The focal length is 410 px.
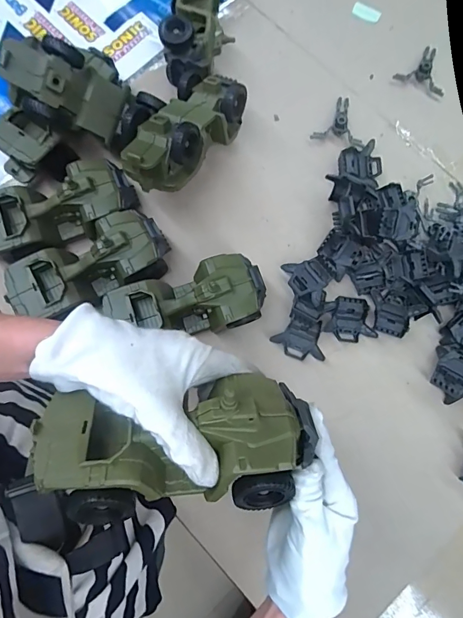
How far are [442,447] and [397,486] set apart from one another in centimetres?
7.1

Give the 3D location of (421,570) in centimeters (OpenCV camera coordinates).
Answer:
(21.8, 29.9, 46.8)

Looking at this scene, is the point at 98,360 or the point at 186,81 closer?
the point at 98,360

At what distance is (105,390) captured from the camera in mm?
262

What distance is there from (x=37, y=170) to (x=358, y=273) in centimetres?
44.3

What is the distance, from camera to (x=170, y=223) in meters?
0.55

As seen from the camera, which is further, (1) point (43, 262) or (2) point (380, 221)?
(2) point (380, 221)

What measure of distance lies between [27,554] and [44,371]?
0.12 meters

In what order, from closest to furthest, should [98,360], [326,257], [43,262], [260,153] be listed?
[98,360] < [43,262] < [326,257] < [260,153]

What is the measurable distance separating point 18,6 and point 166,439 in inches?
27.78

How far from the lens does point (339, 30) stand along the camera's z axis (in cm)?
61.1

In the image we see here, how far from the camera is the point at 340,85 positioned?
0.59m

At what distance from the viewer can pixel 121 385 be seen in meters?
0.26

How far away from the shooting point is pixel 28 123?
526 millimetres

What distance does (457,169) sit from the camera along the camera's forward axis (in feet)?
1.85

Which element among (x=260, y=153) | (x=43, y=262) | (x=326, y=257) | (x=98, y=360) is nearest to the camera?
(x=98, y=360)

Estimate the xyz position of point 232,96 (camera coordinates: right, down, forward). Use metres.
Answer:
(0.001, -0.258, 0.497)

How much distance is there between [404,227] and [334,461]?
33.6 centimetres

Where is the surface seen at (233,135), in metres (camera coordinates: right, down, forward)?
(0.003, -0.230, 0.542)

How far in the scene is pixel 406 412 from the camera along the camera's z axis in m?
0.50

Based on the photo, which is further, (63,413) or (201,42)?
(201,42)

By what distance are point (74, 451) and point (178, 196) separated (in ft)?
1.27

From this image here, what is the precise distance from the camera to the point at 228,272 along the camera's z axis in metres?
0.47
